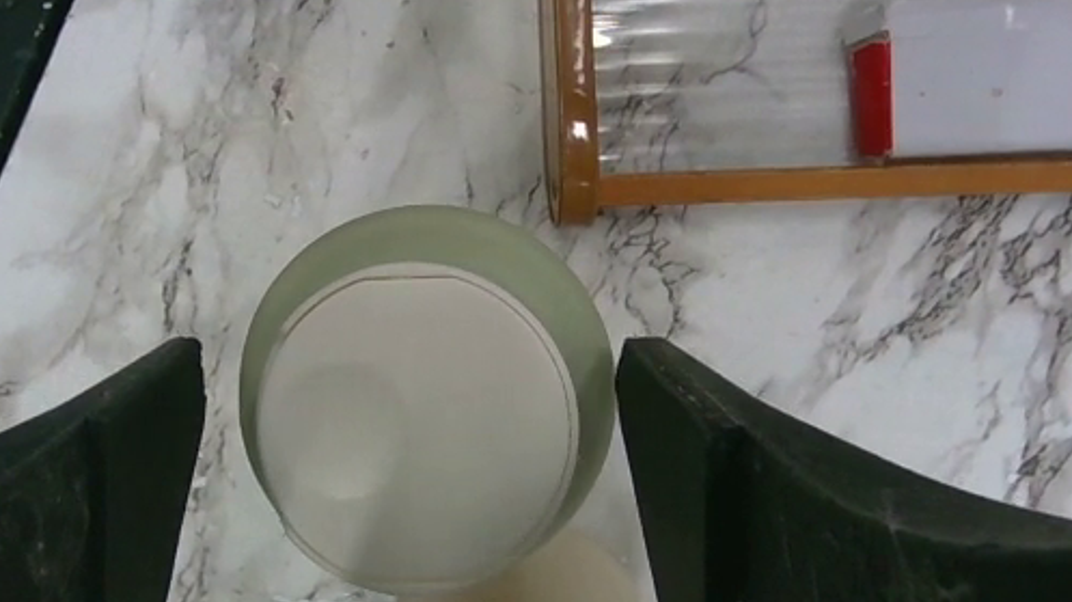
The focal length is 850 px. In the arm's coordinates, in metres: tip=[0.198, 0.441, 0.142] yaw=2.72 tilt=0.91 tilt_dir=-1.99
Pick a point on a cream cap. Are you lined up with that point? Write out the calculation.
Cream cap: at (425, 395)
Spot straight below the gripper: (411, 351)
Error right in the picture ≈ 0.003 m
Error up in the picture ≈ -0.003 m
Picture right, in the arm's axes = (cos(yaw), sin(yaw)) = (cos(2.72), sin(2.72)) = (-0.912, 0.409)
Picture up, in the arm's axes = (-sin(yaw), cos(yaw)) = (-0.409, -0.912)
Move = error right × picture right + error up × picture up = 0.003 × (-0.912, 0.409) + (-0.003) × (-0.409, -0.912) = (-0.002, 0.004) m
Goal = tip + move = (0.198, 0.441) + (-0.002, 0.004) = (0.196, 0.445) m
Length of the move = √((-0.002)² + 0.004²) = 0.004 m
Lined up (within 0.02 m)? 0.004 < 0.02, so yes
